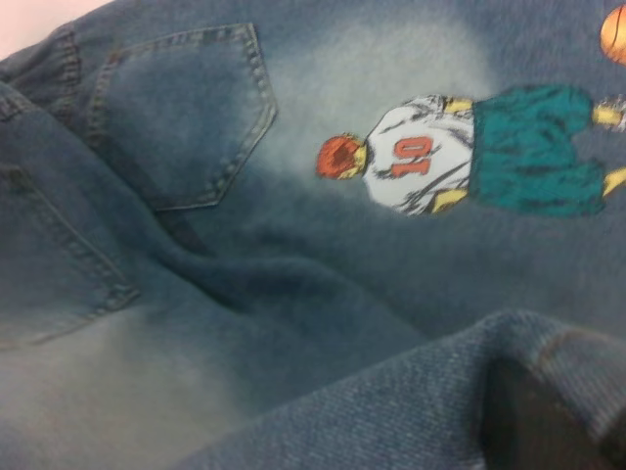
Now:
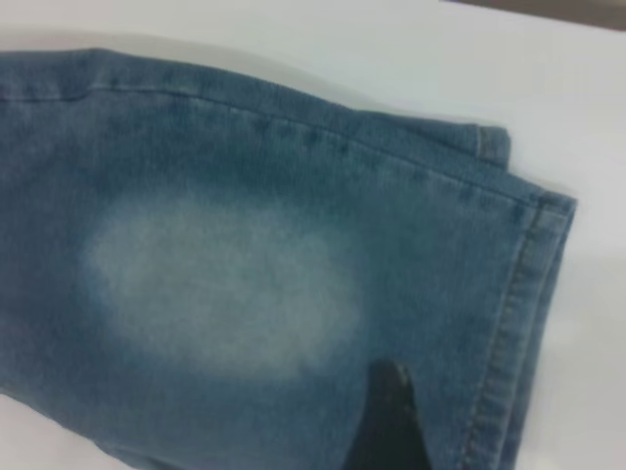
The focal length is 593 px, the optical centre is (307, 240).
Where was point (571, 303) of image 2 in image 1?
out of view
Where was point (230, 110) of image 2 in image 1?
out of view
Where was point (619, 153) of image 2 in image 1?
out of view
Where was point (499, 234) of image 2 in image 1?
out of view
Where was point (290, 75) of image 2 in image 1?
out of view
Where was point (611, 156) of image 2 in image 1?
out of view
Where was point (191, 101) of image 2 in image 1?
out of view
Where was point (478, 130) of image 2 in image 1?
out of view
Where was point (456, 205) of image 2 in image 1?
out of view
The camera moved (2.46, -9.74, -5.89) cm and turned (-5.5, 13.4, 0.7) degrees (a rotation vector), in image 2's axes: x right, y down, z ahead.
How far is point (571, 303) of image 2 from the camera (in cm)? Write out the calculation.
In image 1: out of view, so can't triangulate
Estimated depth ≈ 34.1 cm
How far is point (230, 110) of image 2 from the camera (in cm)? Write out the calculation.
In image 1: out of view, so can't triangulate
Estimated depth ≈ 37.2 cm
